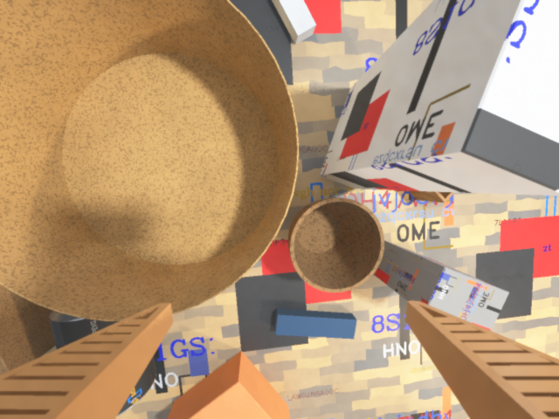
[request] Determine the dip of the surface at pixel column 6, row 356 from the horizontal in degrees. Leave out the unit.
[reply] 89
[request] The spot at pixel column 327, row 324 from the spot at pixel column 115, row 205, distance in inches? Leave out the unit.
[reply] 11.2
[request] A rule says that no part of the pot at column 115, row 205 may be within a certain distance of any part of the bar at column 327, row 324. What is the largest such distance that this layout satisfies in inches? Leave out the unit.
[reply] 3.7
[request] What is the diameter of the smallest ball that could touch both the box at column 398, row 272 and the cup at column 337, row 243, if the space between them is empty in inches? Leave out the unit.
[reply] 1.0
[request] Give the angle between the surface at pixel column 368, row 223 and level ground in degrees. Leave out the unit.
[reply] 86
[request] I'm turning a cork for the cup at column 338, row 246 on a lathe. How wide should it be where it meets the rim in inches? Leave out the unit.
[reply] 3.3
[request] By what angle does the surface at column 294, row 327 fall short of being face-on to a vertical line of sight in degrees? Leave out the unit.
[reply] 0
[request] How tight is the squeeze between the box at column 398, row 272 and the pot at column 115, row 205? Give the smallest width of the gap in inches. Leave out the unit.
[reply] 5.2
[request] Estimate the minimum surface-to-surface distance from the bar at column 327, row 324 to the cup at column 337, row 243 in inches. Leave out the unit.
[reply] 2.6
